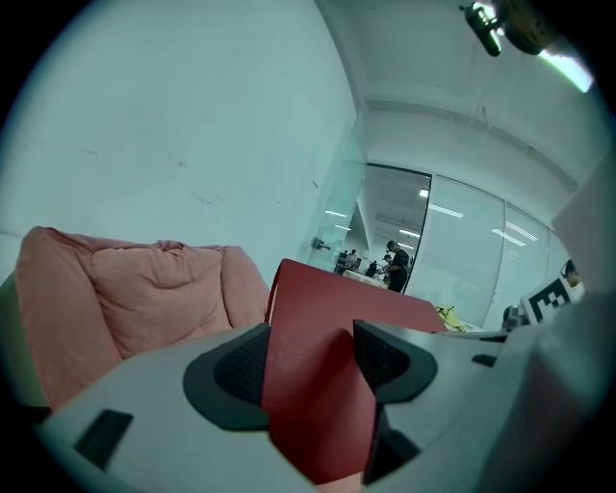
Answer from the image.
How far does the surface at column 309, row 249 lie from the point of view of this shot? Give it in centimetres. 100.1 cm.
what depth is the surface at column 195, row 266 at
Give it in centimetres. 31.0 cm.
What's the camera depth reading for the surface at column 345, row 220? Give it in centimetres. 154.2 cm.
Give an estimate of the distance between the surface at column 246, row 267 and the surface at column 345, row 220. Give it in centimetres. 126.7 cm.
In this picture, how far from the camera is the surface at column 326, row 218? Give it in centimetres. 116.6 cm.
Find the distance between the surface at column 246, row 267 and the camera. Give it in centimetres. 51.1 cm.
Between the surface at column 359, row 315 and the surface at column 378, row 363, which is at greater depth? The surface at column 359, row 315.
